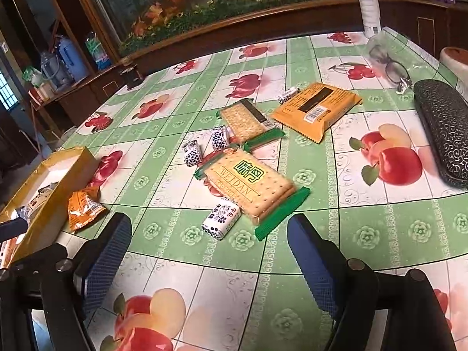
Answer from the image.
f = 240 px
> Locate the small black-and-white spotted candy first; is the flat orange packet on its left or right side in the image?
right
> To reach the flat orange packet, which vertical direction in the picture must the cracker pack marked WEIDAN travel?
up
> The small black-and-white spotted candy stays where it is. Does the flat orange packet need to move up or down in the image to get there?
down
